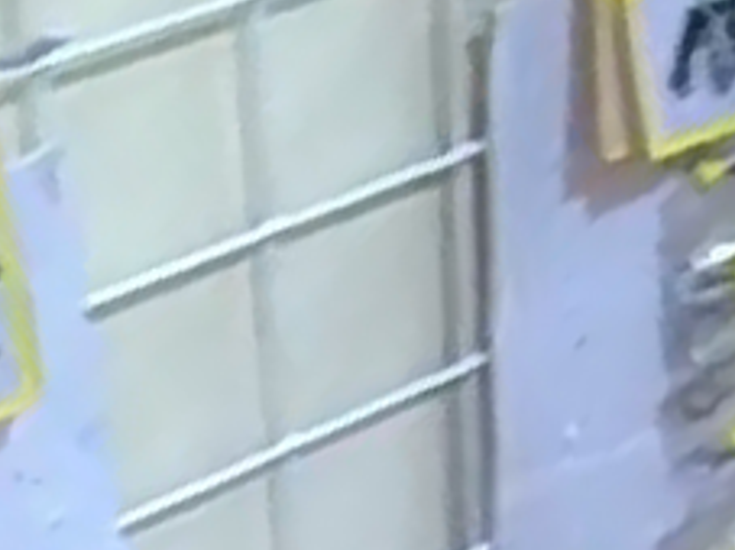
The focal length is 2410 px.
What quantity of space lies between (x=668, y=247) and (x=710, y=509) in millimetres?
88

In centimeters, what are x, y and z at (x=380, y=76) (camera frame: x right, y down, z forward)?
(0.3, -4.7, 57.3)

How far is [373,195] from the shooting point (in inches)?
22.93

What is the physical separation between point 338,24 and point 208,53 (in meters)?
0.035

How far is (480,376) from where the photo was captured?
2.033ft

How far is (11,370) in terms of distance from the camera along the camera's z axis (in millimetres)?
487

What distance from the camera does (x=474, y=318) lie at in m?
0.611

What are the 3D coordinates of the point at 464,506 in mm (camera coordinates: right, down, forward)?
(25, 61, 640)

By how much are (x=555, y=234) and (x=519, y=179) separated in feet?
0.066

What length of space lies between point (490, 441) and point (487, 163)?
0.082 m

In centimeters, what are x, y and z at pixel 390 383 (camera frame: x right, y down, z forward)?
(0.6, 2.7, 61.2)

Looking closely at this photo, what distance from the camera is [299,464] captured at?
2.022 feet

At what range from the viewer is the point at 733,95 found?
0.581 meters

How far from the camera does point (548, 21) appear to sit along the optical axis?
1.892ft

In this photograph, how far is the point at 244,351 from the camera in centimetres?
58.8

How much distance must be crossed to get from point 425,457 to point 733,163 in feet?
0.357

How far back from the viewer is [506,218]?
59.8 cm

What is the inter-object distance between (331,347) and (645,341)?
0.284ft
